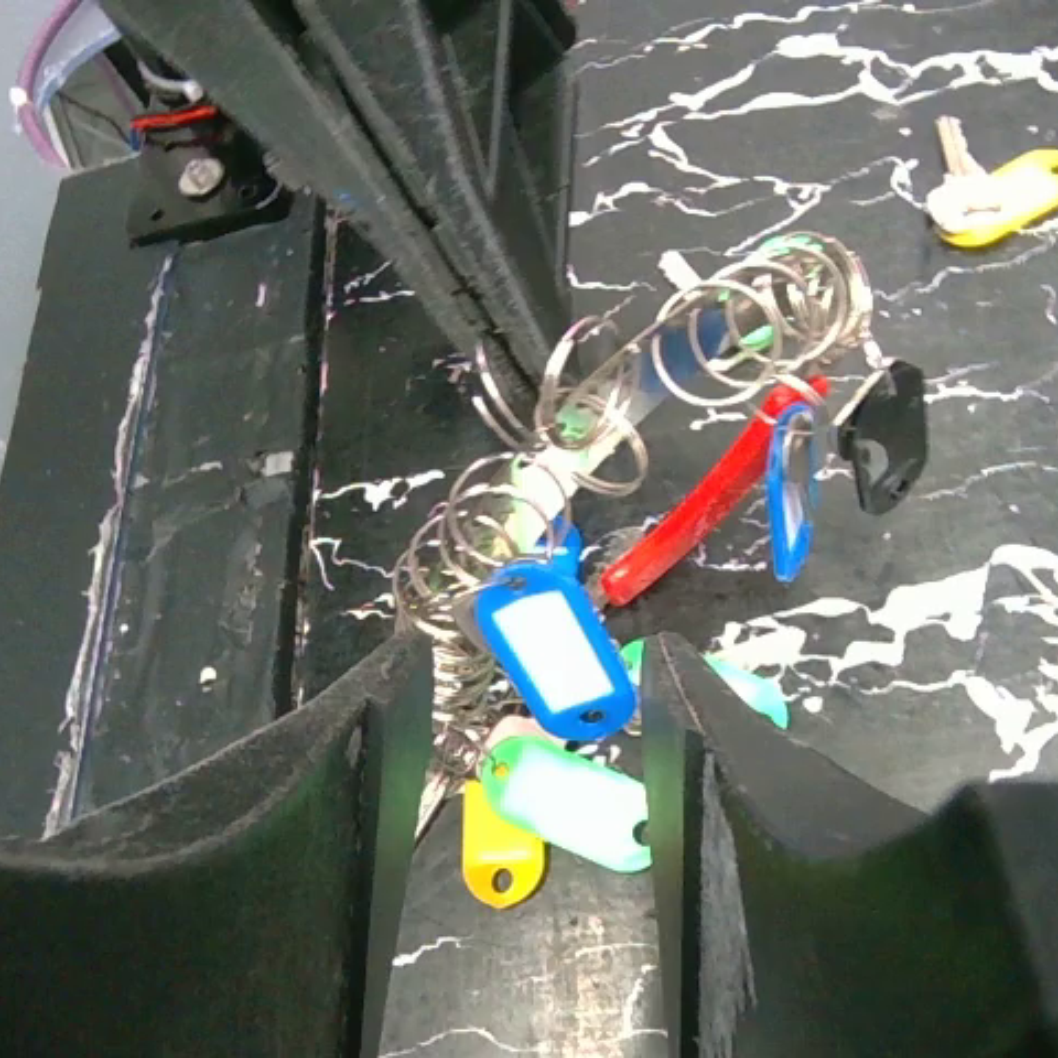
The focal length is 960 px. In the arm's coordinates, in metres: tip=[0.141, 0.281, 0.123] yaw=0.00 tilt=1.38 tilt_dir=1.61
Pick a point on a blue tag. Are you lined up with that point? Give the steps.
Blue tag: at (536, 618)
Where the gripper would land if it went straight down: (633, 800)
Error right in the image: about -0.007 m
Error up in the image: about 0.019 m
Image right, in the arm's axes = (cos(yaw), sin(yaw)) = (cos(0.00), sin(0.00)) = (1.000, 0.000)
Image up, in the arm's axes = (-sin(yaw), cos(yaw)) = (0.000, 1.000)
Move = error right * image right + error up * image up = -0.007 * (1.000, 0.000) + 0.019 * (0.000, 1.000) = (-0.007, 0.019) m
New position = tip + move = (0.141, 0.281) + (-0.007, 0.019) = (0.134, 0.300) m
Distance to move = sqrt((-0.007)^2 + 0.019^2) = 0.02025 m
Lined up (within 0.02 m)? 0.02025 >= 0.02, so no
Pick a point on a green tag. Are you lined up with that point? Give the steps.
Green tag: at (563, 794)
Where the gripper would land if it went straight down: (633, 800)
Error right in the image: about -0.017 m
Error up in the image: about 0.001 m
Image right, in the arm's axes = (cos(yaw), sin(yaw)) = (cos(0.00), sin(0.00)) = (1.000, 0.000)
Image up, in the arm's axes = (-sin(yaw), cos(yaw)) = (0.000, 1.000)
Move = error right * image right + error up * image up = -0.017 * (1.000, 0.000) + 0.001 * (0.000, 1.000) = (-0.017, 0.001) m
New position = tip + move = (0.141, 0.281) + (-0.017, 0.001) = (0.124, 0.282) m
Distance to move = sqrt((-0.017)^2 + 0.001^2) = 0.017 m
Lined up (within 0.02 m)? 0.017 < 0.02, so yes
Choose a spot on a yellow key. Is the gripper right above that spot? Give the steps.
Yellow key: at (505, 854)
Where the gripper would land if it went straight down: (633, 800)
Error right in the image: about -0.034 m
Error up in the image: about -0.011 m
Image right, in the arm's axes = (cos(yaw), sin(yaw)) = (cos(0.00), sin(0.00)) = (1.000, 0.000)
Image up, in the arm's axes = (-sin(yaw), cos(yaw)) = (0.000, 1.000)
Move = error right * image right + error up * image up = -0.034 * (1.000, 0.000) + (-0.011) * (0.000, 1.000) = (-0.034, -0.011) m
New position = tip + move = (0.141, 0.281) + (-0.034, -0.011) = (0.107, 0.270) m
Distance to move = sqrt((-0.034)^2 + (-0.011)^2) = 0.036 m
Lined up (within 0.02 m)? 0.036 >= 0.02, so no
